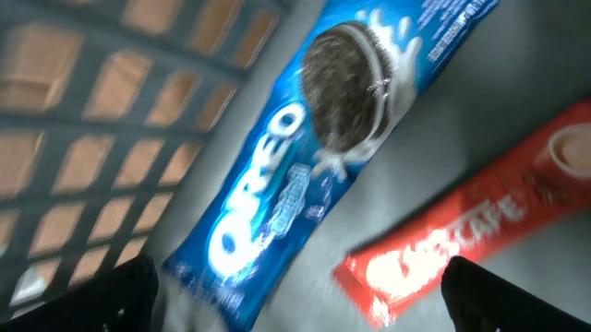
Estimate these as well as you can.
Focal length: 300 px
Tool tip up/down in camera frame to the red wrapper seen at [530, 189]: up
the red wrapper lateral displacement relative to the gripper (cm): right: 8.3
